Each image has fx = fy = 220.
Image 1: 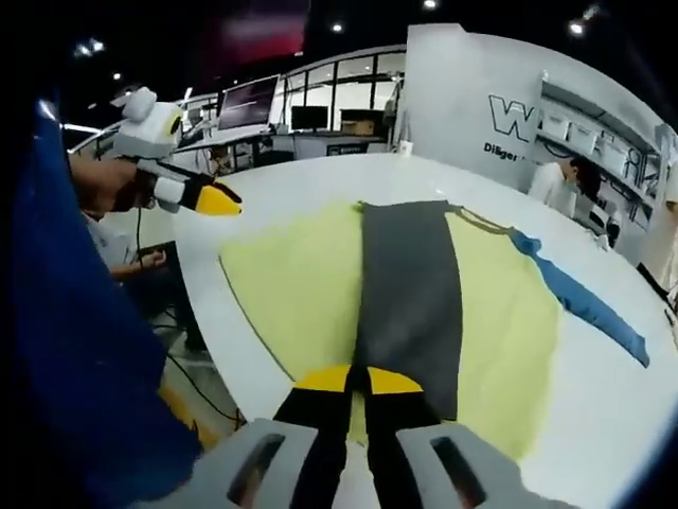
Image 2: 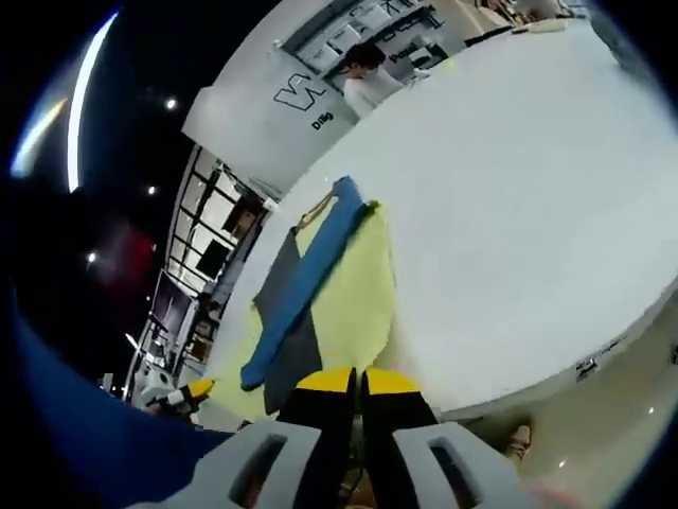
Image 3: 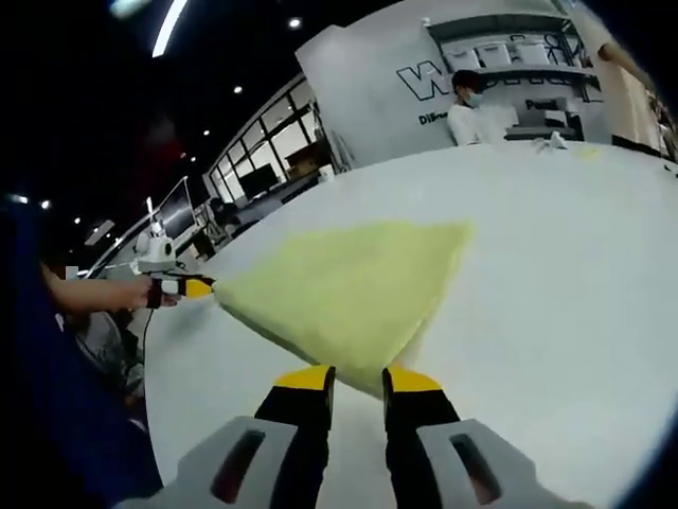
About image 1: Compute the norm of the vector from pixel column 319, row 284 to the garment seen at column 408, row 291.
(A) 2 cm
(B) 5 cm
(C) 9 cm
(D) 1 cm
(C)
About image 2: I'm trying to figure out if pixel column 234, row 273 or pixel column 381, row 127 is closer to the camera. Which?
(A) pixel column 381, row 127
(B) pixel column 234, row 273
(A)
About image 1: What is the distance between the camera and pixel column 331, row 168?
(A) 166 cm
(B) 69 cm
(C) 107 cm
(B)
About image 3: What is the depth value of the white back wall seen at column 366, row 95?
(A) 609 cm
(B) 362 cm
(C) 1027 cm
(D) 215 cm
(D)
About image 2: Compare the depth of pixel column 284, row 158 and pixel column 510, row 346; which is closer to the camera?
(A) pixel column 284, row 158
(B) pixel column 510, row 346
(B)
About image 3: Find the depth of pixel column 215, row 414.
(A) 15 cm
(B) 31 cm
(A)
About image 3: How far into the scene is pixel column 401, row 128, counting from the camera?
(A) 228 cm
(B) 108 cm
(A)
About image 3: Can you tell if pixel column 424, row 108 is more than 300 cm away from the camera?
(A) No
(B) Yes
(A)
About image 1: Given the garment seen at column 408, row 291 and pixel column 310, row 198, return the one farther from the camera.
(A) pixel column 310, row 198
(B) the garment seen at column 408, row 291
(A)
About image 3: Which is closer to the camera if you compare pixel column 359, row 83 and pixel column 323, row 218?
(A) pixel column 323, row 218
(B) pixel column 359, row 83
(A)
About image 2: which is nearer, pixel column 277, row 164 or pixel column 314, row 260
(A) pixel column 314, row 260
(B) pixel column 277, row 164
(A)
